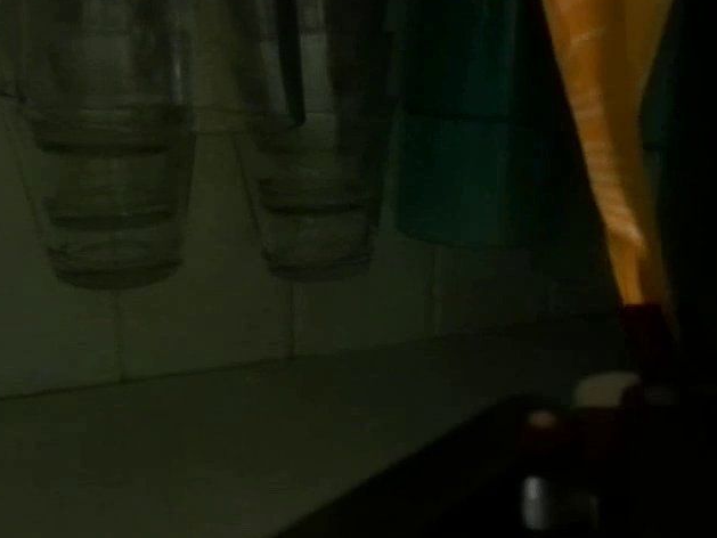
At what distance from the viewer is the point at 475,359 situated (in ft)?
1.52

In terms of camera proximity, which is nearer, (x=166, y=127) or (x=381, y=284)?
(x=166, y=127)

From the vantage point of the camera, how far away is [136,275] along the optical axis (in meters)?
0.38

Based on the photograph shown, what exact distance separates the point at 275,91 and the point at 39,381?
0.607 feet

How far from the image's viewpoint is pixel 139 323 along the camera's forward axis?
1.407 ft

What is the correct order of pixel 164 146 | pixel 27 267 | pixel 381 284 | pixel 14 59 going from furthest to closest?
pixel 381 284 → pixel 27 267 → pixel 164 146 → pixel 14 59

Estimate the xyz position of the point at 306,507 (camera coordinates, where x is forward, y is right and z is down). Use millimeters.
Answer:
(335, -19, 93)

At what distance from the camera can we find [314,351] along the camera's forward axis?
1.530ft

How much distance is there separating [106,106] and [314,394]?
6.69 inches

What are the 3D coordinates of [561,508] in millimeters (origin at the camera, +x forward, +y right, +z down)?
(119, 29, 35)

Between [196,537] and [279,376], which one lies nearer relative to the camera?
[196,537]

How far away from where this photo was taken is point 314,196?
0.38 metres

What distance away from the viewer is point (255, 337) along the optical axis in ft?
1.48

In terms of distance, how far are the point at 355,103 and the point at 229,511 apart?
0.569ft

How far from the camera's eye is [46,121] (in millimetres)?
342

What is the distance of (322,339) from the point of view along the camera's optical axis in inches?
18.33

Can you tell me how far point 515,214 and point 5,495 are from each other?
22.6cm
